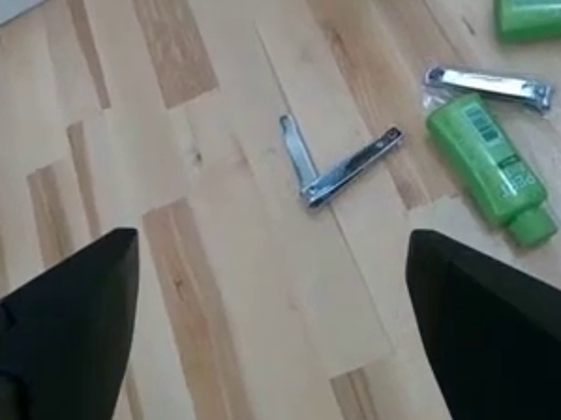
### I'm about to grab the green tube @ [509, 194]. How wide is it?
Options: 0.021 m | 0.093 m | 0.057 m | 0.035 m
0.035 m

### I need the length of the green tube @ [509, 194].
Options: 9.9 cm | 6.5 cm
9.9 cm

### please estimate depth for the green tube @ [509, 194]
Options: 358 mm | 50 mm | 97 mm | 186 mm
358 mm

